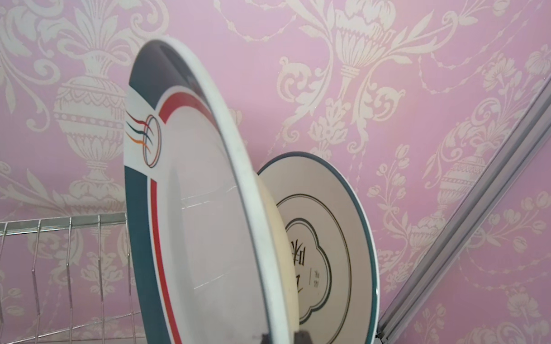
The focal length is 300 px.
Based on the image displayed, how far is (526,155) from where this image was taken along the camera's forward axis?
478 mm

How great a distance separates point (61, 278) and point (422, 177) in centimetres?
58.2

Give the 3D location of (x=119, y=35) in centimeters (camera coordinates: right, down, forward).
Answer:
(-15.8, -13.0, 31.5)

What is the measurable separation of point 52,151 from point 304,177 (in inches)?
11.81

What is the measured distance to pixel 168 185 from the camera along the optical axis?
181mm

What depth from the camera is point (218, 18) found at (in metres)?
0.32

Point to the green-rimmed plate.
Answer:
(204, 240)

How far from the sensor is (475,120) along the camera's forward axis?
18.07 inches

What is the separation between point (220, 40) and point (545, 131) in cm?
49.3

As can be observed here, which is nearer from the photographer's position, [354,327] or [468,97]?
[354,327]

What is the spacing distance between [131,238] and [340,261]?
15.6 cm

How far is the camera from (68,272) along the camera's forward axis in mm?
433

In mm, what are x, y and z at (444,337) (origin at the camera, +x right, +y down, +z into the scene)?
(335, 308, 592)

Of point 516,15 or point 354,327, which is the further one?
point 516,15

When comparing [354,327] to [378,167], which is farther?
[378,167]

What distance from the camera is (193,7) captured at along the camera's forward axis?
31.4cm

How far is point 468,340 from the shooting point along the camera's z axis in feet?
1.79

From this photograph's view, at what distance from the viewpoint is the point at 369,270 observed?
207mm
